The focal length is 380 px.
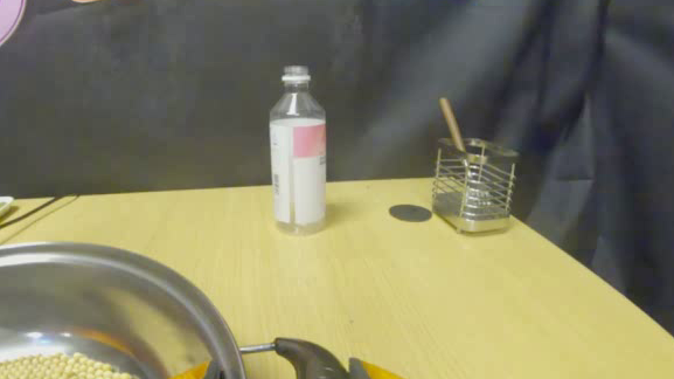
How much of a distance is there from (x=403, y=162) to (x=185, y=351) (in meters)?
0.507

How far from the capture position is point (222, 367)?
12.7 cm

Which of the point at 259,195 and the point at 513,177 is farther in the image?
the point at 259,195

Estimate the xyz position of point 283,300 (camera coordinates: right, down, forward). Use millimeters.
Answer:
(-43, 104, 296)

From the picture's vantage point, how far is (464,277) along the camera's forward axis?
1.092 feet

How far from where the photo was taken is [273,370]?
0.702 ft

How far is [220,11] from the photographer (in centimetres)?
46.1

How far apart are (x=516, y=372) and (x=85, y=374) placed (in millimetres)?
288

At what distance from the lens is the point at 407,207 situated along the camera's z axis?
50.3 cm

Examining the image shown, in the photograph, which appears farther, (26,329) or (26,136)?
(26,136)

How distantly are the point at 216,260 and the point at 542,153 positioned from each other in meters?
0.615

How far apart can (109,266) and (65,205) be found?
1.349ft

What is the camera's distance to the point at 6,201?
42.8 cm

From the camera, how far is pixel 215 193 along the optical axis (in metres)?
0.546

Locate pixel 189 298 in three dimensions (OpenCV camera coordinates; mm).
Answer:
(-71, 61, 167)

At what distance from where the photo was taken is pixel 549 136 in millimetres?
629

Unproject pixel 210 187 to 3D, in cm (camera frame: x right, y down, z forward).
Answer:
(-19.8, -0.4, 56.6)

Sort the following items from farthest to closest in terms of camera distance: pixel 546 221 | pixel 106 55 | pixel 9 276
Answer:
1. pixel 546 221
2. pixel 106 55
3. pixel 9 276

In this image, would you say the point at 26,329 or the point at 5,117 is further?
the point at 5,117

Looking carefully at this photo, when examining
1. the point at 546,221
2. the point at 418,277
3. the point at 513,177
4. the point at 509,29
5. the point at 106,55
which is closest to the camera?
the point at 418,277

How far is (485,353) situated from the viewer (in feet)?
0.753

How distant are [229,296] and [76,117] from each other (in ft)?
1.416

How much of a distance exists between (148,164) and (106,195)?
3.85 inches
